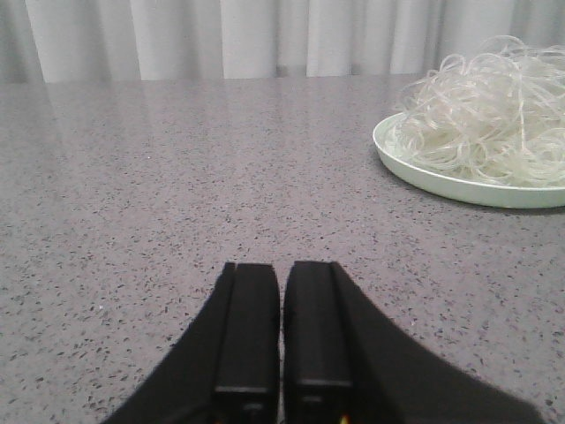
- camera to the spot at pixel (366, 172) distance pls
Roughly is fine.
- 14 in
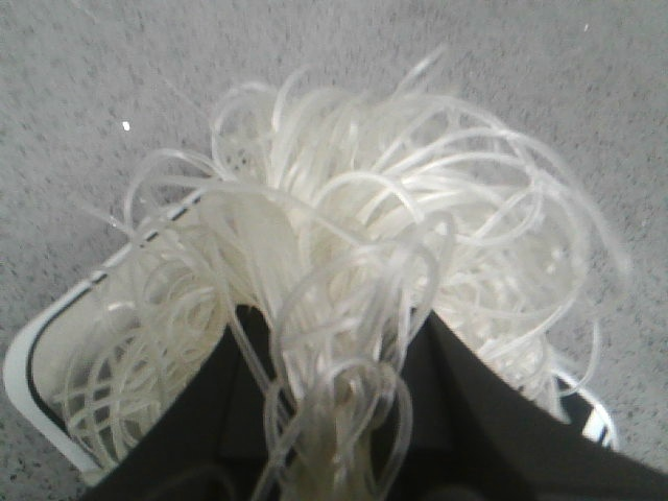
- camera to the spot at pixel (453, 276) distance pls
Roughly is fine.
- 6 in
